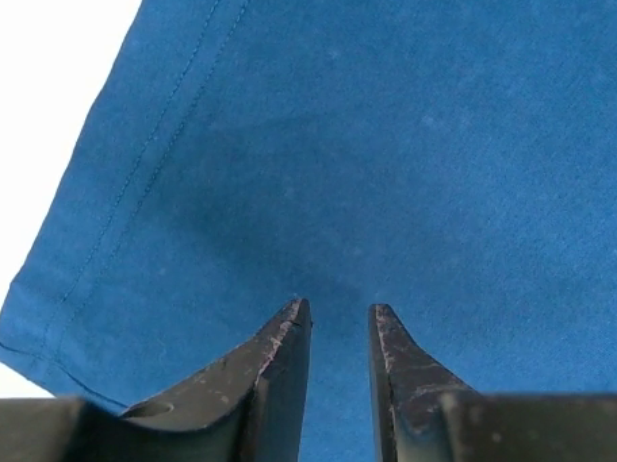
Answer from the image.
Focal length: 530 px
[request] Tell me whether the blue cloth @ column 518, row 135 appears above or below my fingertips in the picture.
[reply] The blue cloth @ column 518, row 135 appears above the fingertips in the picture.
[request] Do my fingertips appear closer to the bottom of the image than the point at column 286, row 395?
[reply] No.
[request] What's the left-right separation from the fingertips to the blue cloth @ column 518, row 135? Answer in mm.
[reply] Looks like 49 mm to the right.
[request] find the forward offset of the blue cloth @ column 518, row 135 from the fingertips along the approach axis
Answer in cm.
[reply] The blue cloth @ column 518, row 135 is 3.5 cm ahead.
